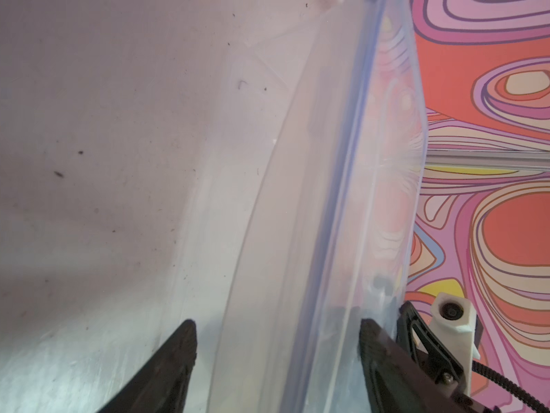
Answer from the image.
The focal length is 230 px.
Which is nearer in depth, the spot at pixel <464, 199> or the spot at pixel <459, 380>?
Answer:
The spot at pixel <459, 380> is closer.
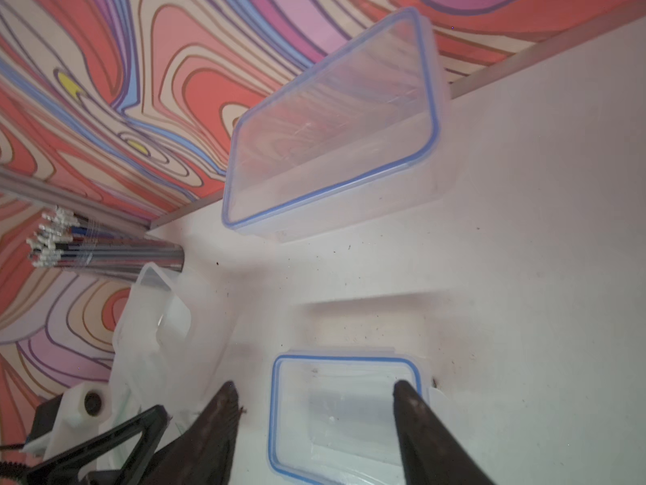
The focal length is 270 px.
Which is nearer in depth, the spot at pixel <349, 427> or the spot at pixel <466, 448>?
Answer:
The spot at pixel <466, 448> is closer.
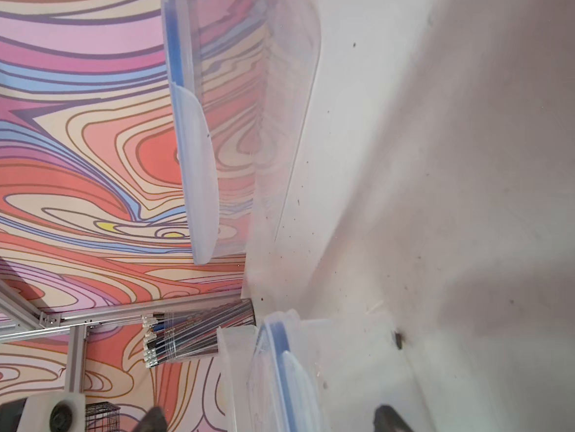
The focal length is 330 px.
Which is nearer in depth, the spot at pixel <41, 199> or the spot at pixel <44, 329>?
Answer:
The spot at pixel <41, 199> is closer.
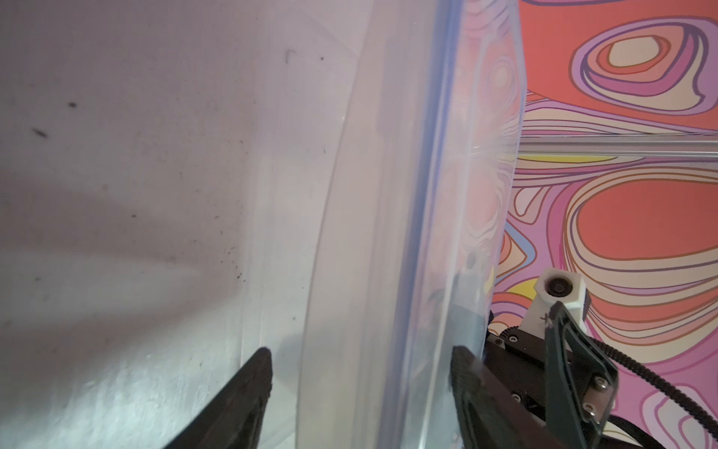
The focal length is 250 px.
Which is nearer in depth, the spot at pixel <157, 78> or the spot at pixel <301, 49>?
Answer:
The spot at pixel <157, 78> is closer.
